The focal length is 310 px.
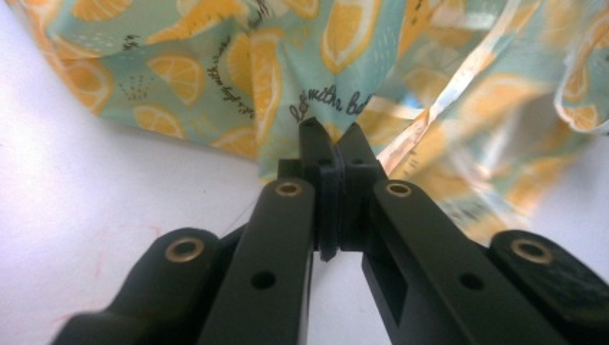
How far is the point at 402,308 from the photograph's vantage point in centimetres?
7.1

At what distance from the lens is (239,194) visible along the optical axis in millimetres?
163

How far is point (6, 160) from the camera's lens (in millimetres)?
143

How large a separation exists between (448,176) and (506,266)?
144 millimetres

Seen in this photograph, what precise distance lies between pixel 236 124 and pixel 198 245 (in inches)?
3.99

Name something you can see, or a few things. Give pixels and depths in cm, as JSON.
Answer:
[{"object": "printed fabric", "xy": [316, 108], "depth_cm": 10.8}]

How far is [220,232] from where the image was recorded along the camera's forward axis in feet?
0.508

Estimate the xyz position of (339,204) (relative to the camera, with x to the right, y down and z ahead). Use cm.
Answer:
(1.1, 1.0, 9.4)

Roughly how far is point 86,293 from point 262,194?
0.110 meters

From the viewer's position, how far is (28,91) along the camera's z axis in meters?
0.155

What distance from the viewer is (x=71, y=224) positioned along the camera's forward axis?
5.53 inches

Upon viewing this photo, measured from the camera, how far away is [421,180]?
0.622ft

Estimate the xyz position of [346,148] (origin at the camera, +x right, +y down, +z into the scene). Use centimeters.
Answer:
(1.4, -0.8, 10.2)

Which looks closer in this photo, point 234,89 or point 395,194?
point 395,194

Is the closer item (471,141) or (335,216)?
(335,216)

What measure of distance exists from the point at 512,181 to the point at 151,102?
22.0 cm

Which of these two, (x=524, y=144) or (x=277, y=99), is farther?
(x=524, y=144)

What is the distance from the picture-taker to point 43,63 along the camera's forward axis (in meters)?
0.162
